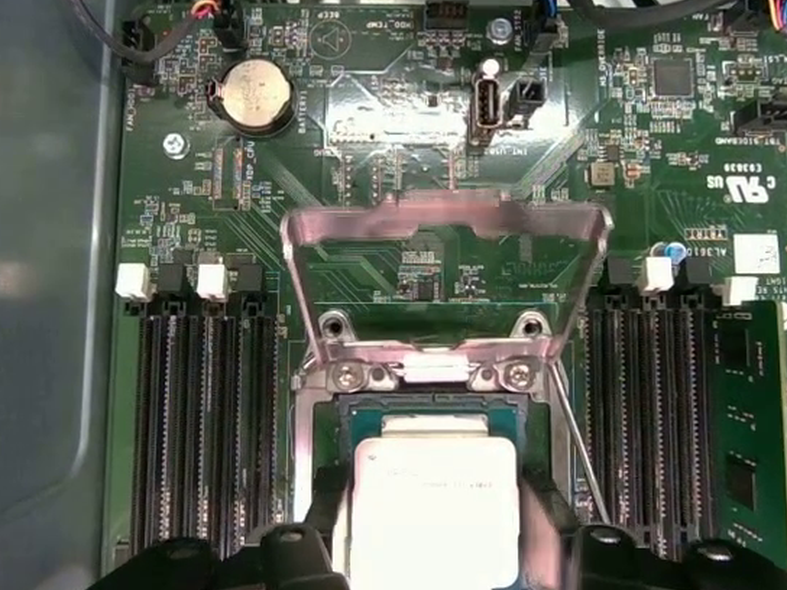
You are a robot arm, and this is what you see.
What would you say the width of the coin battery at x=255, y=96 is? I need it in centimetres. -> 2.4cm.
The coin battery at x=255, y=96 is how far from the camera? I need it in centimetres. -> 16.2cm.
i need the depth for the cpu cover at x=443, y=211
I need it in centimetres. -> 16.5cm.
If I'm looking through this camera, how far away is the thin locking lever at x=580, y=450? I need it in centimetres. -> 15.7cm.
